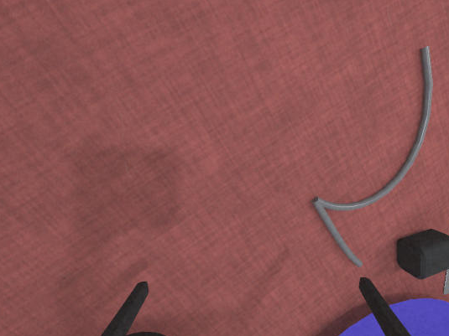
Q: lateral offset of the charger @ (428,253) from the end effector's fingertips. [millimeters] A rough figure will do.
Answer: 133 millimeters to the right
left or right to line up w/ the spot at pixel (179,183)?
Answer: left
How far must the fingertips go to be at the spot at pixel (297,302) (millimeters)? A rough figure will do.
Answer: 102 millimeters
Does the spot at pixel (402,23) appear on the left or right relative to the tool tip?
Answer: right
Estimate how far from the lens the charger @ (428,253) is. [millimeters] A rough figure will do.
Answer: 180 millimeters
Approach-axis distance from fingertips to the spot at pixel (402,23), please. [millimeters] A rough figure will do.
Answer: 103 millimeters
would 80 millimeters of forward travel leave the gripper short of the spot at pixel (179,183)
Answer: no
